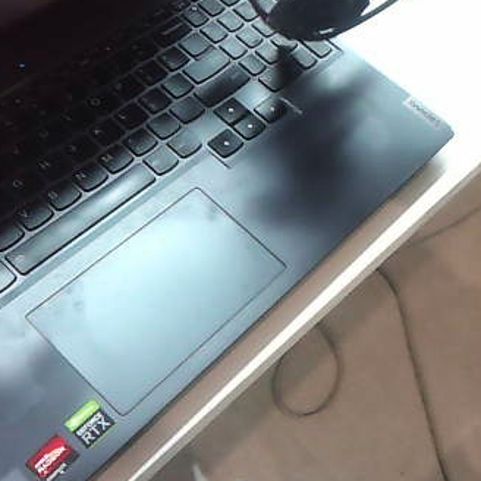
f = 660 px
Prompt: Can you estimate how wide the touchpad actually is in cm? Number only.
Response: 7.3

Prompt: Need depth of the touchpad from the camera. [cm] Number only.
Response: 36.6

Prompt: The touchpad — how long is it in cm? Number only.
Response: 11.8

